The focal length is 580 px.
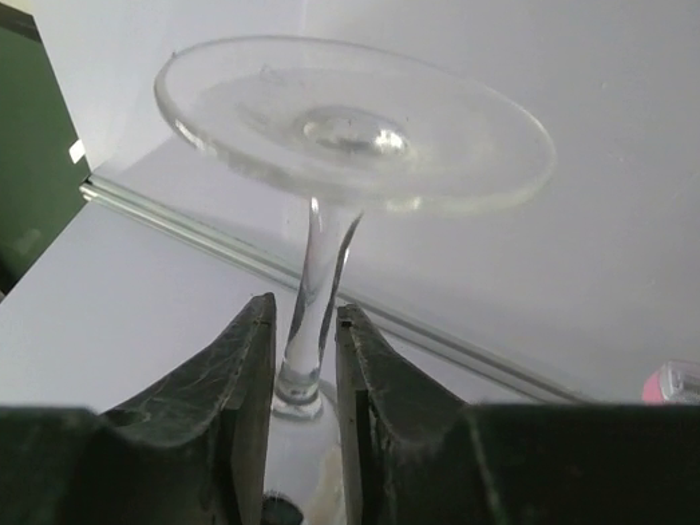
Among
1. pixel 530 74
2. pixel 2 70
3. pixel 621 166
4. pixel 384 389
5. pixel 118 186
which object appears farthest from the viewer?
pixel 2 70

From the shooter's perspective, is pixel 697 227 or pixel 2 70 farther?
pixel 2 70

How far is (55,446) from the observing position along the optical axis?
35 millimetres

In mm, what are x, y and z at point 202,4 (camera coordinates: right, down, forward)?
(-141, -246, 539)

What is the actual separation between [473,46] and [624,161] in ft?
0.519

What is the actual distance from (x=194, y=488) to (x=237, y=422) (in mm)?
30

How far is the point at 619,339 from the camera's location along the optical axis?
67.9cm

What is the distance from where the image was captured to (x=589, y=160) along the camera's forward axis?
501mm

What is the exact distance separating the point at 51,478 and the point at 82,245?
913mm

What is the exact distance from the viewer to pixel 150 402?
3.25 inches

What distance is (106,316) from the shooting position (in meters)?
0.807

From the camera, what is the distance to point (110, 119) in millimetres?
758

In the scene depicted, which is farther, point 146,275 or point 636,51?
point 146,275

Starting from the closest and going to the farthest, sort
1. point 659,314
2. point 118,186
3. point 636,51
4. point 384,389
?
point 384,389 → point 636,51 → point 659,314 → point 118,186

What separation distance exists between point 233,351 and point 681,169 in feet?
1.548

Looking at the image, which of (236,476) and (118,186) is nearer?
(236,476)

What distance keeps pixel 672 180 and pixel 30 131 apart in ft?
4.745

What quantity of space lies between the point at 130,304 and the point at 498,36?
618mm

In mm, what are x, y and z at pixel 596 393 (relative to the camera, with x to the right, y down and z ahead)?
(324, 173, 788)

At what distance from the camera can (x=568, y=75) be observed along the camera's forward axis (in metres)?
0.448

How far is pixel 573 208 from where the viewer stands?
0.552m

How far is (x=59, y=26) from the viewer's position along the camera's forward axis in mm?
650

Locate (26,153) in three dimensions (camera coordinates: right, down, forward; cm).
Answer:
(-86.9, -29.2, 148.6)
